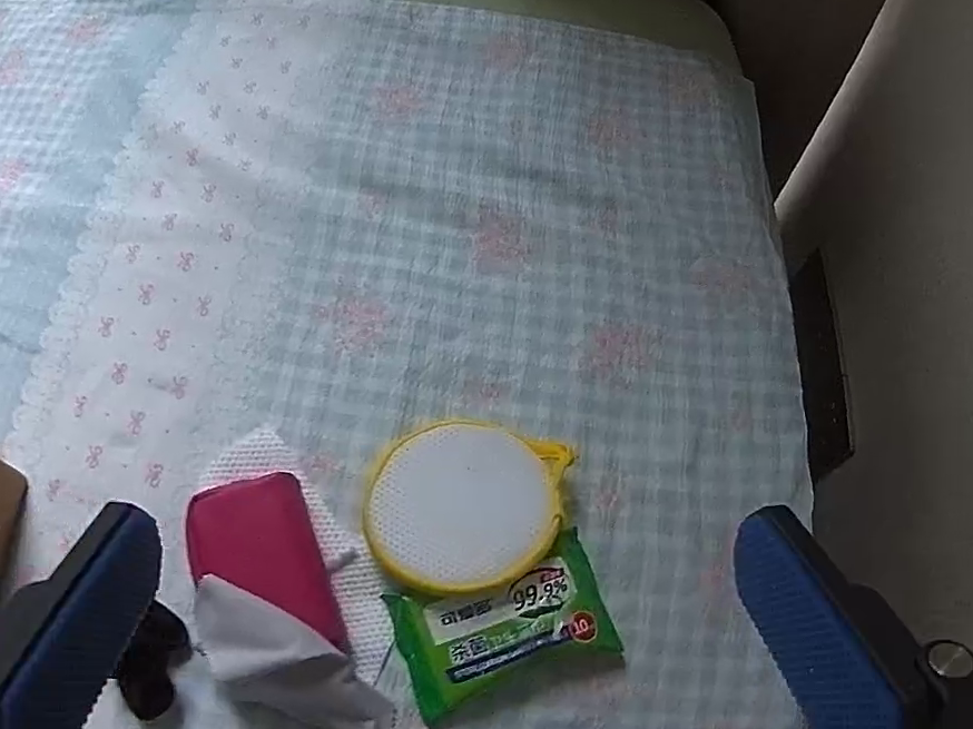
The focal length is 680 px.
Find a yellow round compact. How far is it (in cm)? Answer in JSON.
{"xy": [462, 499], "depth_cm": 36.8}
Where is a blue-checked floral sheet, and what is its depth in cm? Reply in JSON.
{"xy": [116, 233], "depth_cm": 48.3}
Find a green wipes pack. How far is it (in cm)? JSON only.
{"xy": [462, 644], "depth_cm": 32.9}
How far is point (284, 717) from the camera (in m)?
0.327
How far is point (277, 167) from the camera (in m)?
0.510
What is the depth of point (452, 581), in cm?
33.6
